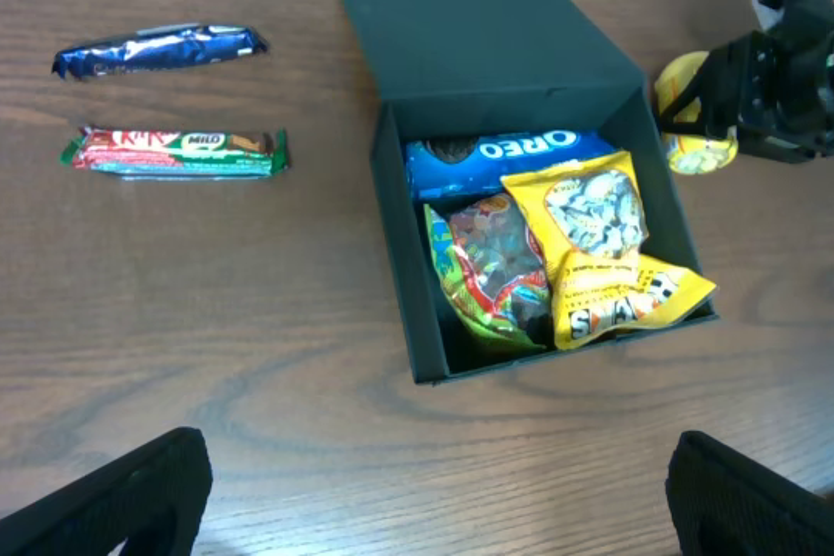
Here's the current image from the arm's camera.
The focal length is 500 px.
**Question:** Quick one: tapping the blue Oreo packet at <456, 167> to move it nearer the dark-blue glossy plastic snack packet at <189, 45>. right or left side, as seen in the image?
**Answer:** Right.

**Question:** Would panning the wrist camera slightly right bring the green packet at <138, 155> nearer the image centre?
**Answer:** No.

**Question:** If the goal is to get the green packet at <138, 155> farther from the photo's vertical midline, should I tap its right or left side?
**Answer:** Right.

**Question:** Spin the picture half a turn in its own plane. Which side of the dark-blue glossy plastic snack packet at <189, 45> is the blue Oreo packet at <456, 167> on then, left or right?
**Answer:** Left.

